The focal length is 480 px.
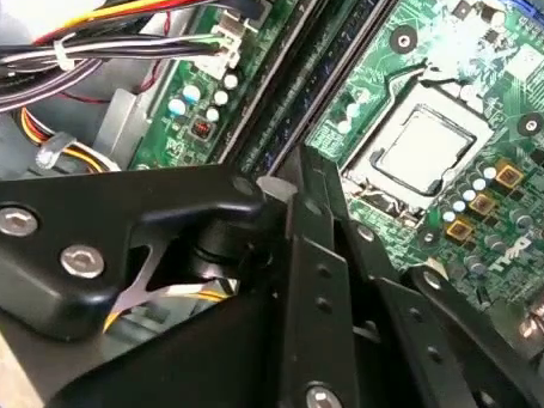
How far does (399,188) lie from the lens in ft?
0.77

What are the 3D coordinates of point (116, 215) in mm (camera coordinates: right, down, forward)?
(-29, 2, 87)

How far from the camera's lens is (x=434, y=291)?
11.9cm

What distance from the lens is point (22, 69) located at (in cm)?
15.9

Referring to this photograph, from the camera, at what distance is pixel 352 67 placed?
0.21 meters

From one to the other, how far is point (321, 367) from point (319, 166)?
0.311ft

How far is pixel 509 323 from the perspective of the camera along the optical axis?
0.27 meters

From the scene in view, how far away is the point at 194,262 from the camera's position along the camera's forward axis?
0.11m

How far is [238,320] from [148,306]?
0.788ft

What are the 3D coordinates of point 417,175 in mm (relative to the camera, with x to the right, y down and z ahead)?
(71, -14, 232)

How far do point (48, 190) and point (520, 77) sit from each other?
0.20m

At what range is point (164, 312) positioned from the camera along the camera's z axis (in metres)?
0.31

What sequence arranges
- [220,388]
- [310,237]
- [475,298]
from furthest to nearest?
[475,298] → [310,237] → [220,388]

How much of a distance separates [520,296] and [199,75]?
220mm

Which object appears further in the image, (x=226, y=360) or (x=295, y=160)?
(x=295, y=160)

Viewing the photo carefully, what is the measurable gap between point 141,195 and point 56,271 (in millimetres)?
29

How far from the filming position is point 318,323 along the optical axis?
79mm

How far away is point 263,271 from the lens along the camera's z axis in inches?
4.20

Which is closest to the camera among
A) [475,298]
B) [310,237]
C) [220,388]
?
[220,388]

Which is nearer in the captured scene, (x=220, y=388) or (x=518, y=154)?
(x=220, y=388)

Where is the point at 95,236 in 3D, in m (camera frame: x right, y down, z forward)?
(-0.030, 0.005, 0.080)

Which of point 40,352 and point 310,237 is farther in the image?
point 310,237
